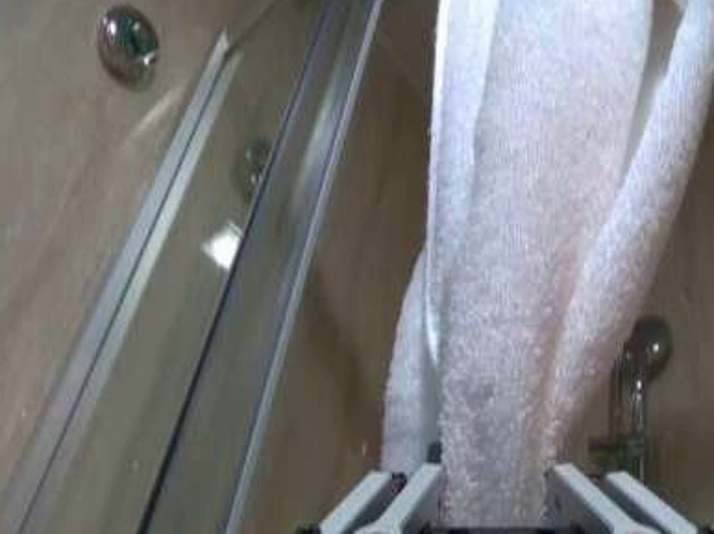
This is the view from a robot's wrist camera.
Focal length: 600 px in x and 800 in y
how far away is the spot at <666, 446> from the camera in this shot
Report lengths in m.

1.056

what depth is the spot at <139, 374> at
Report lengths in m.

0.903

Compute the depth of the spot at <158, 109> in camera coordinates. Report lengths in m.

1.068

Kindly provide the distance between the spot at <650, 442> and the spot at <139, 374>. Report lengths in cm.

88.4

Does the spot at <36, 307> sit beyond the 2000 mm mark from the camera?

No

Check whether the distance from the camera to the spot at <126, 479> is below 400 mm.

No

